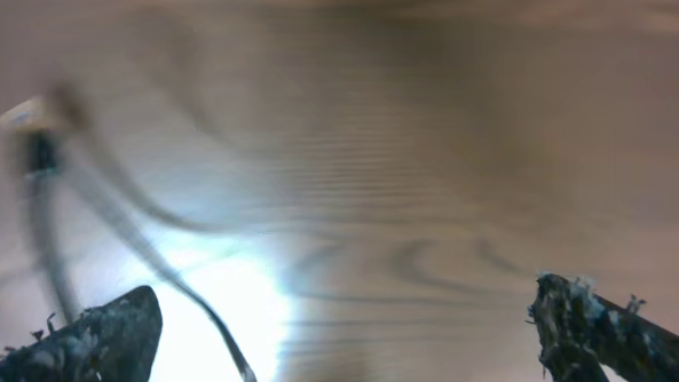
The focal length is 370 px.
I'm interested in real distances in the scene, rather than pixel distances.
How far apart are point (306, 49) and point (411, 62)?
0.084 meters

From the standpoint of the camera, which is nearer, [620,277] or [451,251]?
[451,251]

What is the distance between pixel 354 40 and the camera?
28.3cm

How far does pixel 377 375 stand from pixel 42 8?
0.382 meters

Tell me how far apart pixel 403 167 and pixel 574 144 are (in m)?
0.161

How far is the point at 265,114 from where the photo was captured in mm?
280

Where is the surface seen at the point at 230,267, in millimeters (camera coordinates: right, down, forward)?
(-86, 60, 294)

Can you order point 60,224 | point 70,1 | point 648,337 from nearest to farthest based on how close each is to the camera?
1. point 648,337
2. point 70,1
3. point 60,224

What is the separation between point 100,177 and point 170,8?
0.430 feet

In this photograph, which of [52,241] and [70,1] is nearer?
[70,1]

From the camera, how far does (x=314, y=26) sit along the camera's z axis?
10.89 inches

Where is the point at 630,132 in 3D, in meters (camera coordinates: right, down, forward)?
(0.268, -0.054, 0.341)

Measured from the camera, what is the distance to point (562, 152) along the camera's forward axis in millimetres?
331

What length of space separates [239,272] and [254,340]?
61 millimetres

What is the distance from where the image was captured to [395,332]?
33.1 cm

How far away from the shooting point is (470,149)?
1.032 feet

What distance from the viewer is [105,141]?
0.263 meters

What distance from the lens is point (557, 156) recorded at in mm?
330

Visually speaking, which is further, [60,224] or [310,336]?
[310,336]

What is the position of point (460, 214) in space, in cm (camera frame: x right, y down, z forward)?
(10.5, 2.0, 32.3)

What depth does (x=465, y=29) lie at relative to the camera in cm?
29.7

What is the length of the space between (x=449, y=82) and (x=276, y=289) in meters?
0.220

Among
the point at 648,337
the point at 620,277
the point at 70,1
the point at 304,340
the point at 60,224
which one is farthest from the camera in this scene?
the point at 620,277
